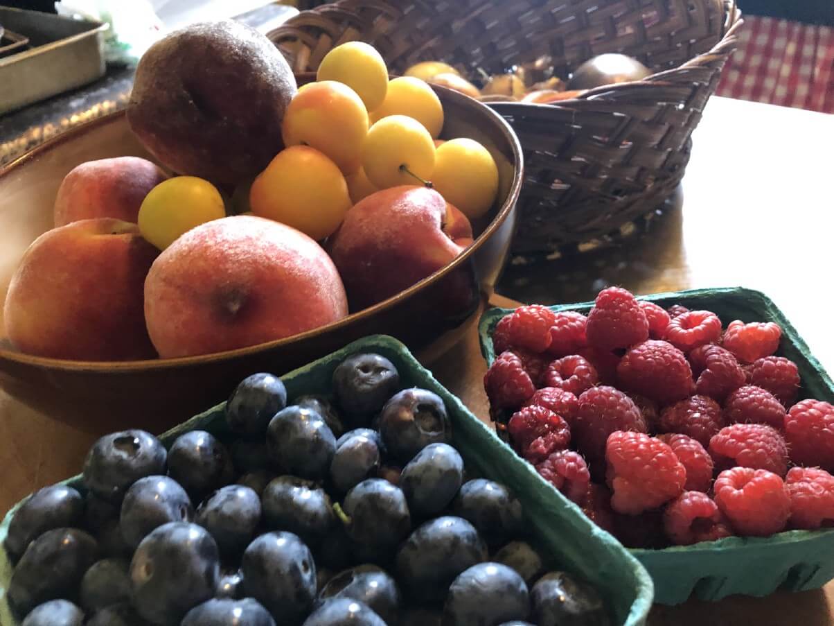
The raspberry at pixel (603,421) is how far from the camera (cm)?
About 25.0 centimetres

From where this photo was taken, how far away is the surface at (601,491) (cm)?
About 24.6 centimetres

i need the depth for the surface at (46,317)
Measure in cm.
About 27.4 centimetres

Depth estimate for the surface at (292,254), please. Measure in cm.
About 26.5 centimetres

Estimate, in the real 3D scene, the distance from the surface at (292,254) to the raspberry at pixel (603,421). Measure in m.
About 0.095 metres

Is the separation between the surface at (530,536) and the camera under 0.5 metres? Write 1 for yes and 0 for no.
1

